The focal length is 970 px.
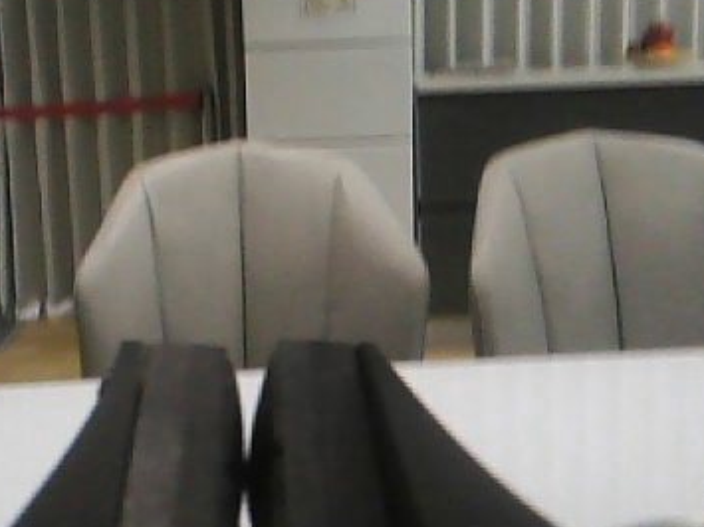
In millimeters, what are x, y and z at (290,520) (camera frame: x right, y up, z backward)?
(-6, -23, -89)

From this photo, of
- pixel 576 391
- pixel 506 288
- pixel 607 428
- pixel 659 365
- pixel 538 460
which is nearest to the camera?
pixel 538 460

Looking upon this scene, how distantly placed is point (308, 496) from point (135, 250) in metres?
1.268

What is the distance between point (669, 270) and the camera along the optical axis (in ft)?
4.733

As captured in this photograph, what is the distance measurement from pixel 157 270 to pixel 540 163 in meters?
0.576

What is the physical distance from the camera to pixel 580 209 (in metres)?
1.451

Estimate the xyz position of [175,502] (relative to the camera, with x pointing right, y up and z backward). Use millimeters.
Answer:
(-15, -21, -86)

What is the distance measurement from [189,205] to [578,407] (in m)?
0.721

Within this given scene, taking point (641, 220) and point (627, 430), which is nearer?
point (627, 430)

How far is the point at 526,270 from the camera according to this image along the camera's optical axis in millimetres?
1380

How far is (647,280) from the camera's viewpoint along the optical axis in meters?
1.449

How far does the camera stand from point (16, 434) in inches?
29.80

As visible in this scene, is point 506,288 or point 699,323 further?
point 699,323

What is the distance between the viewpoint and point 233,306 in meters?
1.405

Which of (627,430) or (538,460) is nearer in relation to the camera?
(538,460)

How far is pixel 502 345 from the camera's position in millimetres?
1323

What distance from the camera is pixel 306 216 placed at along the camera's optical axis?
140.4 cm

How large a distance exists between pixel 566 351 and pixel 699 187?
1.001 feet

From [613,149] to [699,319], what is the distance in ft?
0.889

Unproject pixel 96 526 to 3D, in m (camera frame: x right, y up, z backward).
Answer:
(-0.021, -0.021, -0.079)

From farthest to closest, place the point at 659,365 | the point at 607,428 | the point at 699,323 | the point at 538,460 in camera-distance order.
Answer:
the point at 699,323 > the point at 659,365 > the point at 607,428 > the point at 538,460

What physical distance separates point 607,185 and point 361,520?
1438mm

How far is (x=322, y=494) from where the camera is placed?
92 mm
